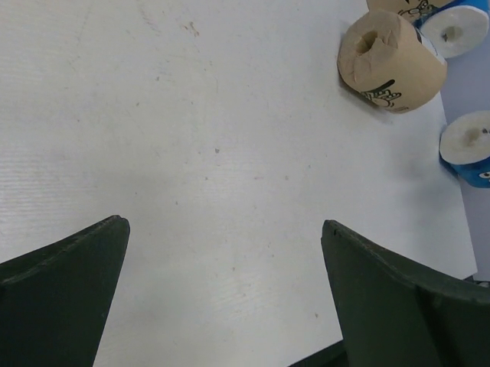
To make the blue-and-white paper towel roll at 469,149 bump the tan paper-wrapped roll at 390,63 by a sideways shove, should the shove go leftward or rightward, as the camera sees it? Leftward
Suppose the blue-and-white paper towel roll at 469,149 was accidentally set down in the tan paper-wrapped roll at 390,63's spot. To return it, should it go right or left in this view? Right
